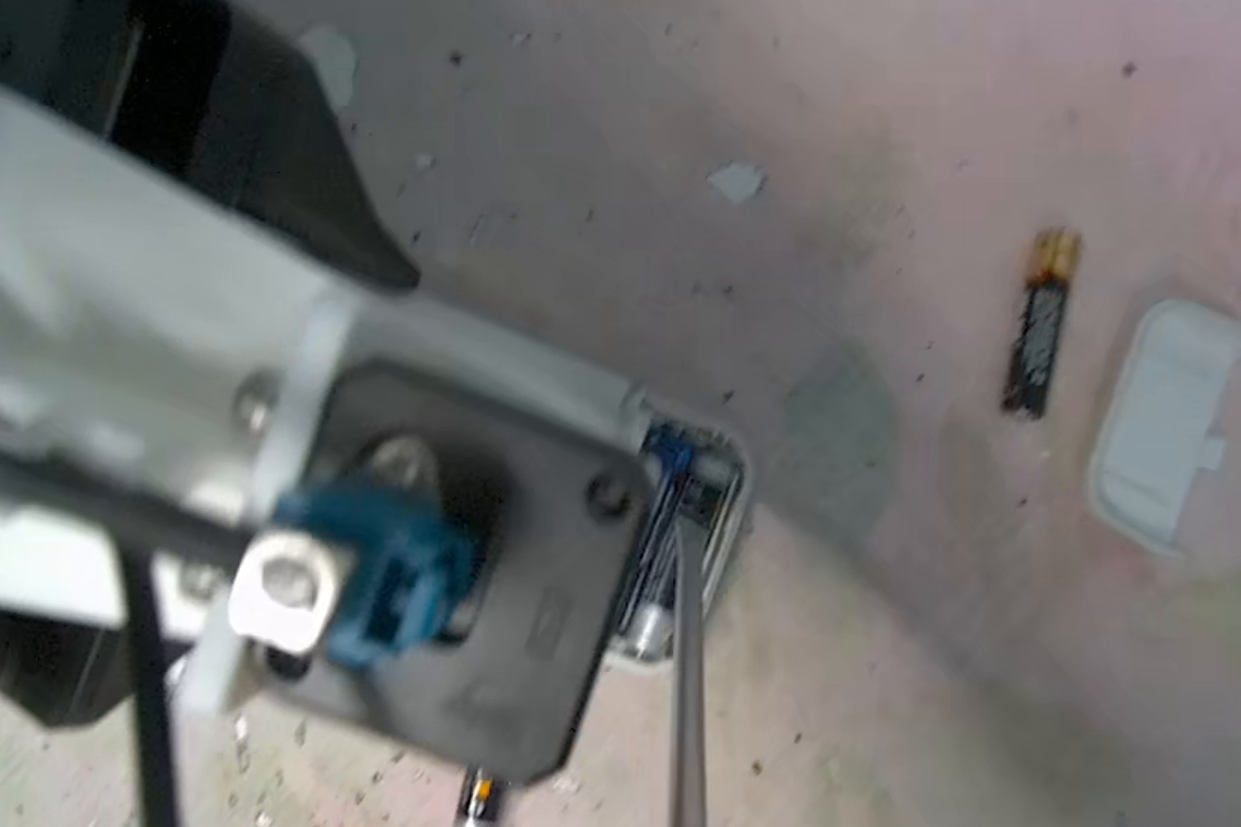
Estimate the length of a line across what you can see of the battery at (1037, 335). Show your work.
Actual size ≈ 4.5 cm
Opposite edges: (1021, 418), (1059, 227)
Size in pixels = sqrt((1059 - 1021)^2 + (418 - 227)^2) = 195 px
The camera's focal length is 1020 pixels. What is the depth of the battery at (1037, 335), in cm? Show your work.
Distance = focal length * actual size / size in pixels = 1020 * 4.5 / 195 = 23.5 cm
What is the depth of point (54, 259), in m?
0.111
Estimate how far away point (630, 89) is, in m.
0.244
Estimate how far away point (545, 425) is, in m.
0.093
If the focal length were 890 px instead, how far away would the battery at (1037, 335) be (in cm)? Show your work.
Distance = focal length * actual size / size in pixels = 890 * 4.5 / 195 = 20.5 cm
